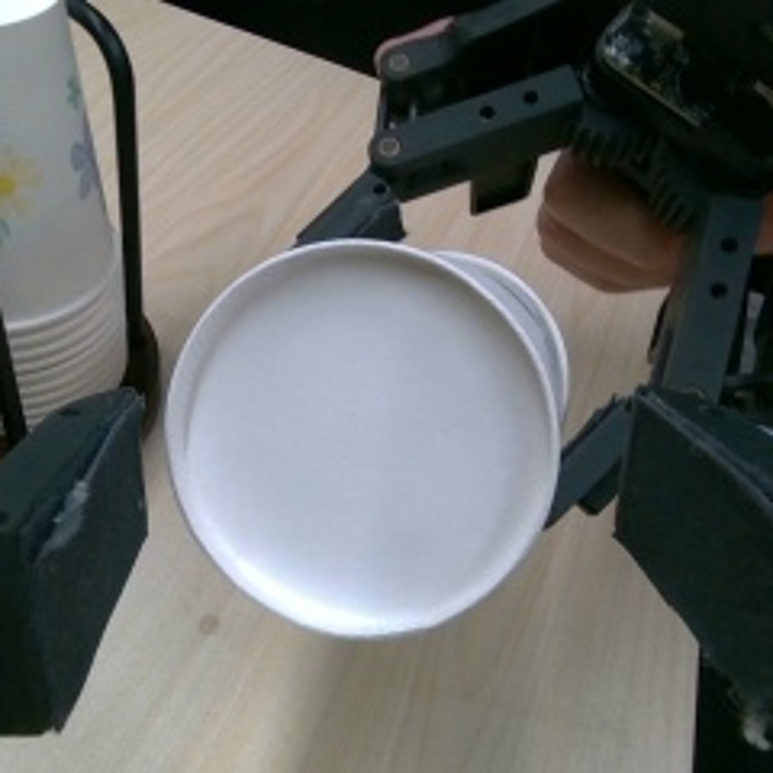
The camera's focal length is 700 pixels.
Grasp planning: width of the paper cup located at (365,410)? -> 5.4 cm
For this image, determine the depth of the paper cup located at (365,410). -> 9.6 cm
